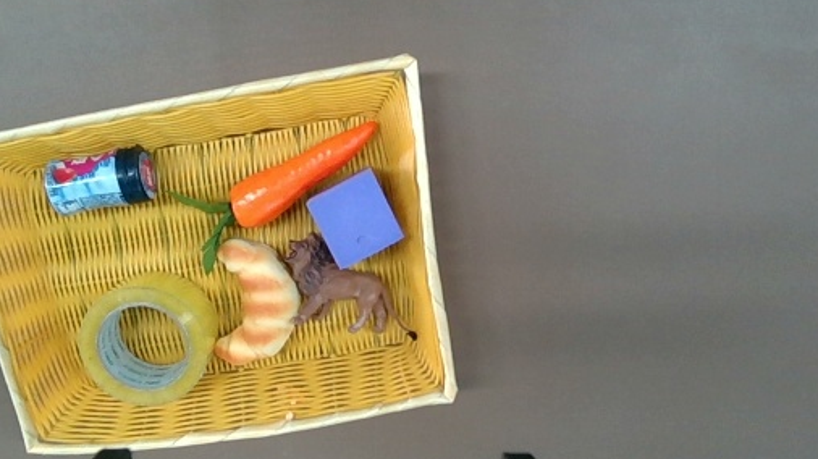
The tape — how wide is it in reality? In millimetres, please. Just the number. 108
Say the depth of the yellow basket. In millimetres, please. Just the number. 569
Give the depth of the tape relative to the camera. In millimetres, please. Just the number. 556
